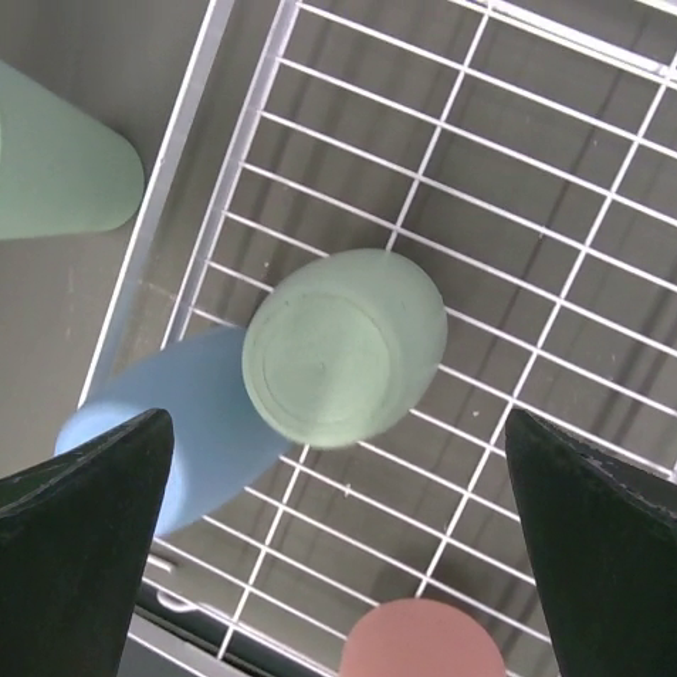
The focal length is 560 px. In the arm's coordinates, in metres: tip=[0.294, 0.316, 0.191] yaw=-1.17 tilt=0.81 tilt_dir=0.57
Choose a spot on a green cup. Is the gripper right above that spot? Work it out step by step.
Green cup: at (345, 345)
Where the gripper would land: (351, 405)
Error right in the image ≈ -0.002 m
Error up in the image ≈ 0.018 m
Image right, in the arm's axes = (cos(yaw), sin(yaw)) = (cos(-1.17), sin(-1.17)) = (0.390, -0.921)
Image up, in the arm's axes = (-sin(yaw), cos(yaw)) = (0.921, 0.390)
Move = error right × image right + error up × image up = -0.002 × (0.390, -0.921) + 0.018 × (0.921, 0.390) = (0.016, 0.009) m
Target = tip + move = (0.294, 0.316) + (0.016, 0.009) = (0.310, 0.325) m
Length of the move = √(0.016² + 0.009²) = 0.018 m
Lined up (within 0.02 m)? 0.018 < 0.02, so yes
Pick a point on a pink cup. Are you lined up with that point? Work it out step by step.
Pink cup: at (423, 642)
Where the gripper would land: (351, 405)
Error right in the image ≈ 0.022 m
Error up in the image ≈ -0.127 m
Image right, in the arm's axes = (cos(yaw), sin(yaw)) = (cos(-1.17), sin(-1.17)) = (0.390, -0.921)
Image up, in the arm's axes = (-sin(yaw), cos(yaw)) = (0.921, 0.390)
Move = error right × image right + error up × image up = 0.022 × (0.390, -0.921) + (-0.127) × (0.921, 0.390) = (-0.108, -0.070) m
Target = tip + move = (0.294, 0.316) + (-0.108, -0.070) = (0.186, 0.246) m
Length of the move = √((-0.108)² + (-0.070)²) = 0.129 m
Lined up (within 0.02 m)? 0.129 ≥ 0.02, so no
